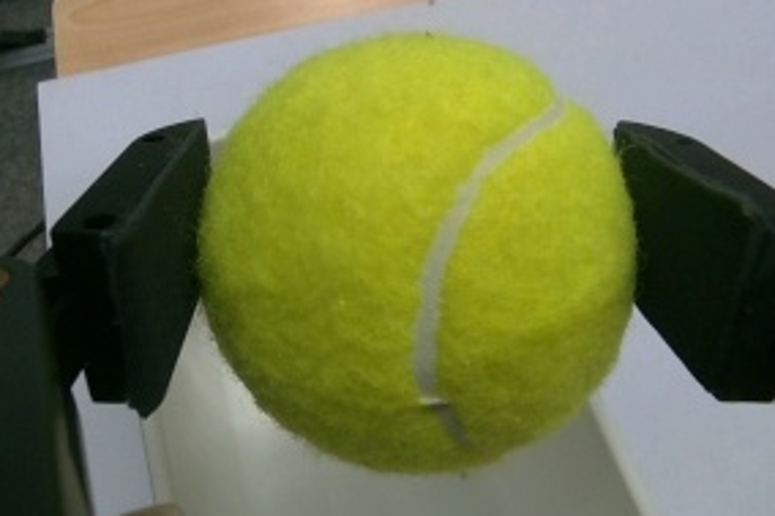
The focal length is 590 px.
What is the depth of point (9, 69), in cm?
120.2
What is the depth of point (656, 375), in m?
0.226
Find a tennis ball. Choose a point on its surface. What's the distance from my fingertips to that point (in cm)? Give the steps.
Where the fingertips would meet: pixel (396, 187), depth ≈ 10.8 cm
Tennis ball: pixel (416, 244), depth ≈ 6.0 cm
Ahead = object depth − fingertip depth = 6.0 − 10.8 = -4.8 cm
Right of the fingertips ≈ 0.0 cm
Down from the fingertips ≈ 0.8 cm
Distance = √(ahead² + right² + down²) = √((-4.8)² + 0.0² + 0.8²) = 4.9 cm
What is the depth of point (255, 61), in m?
0.300
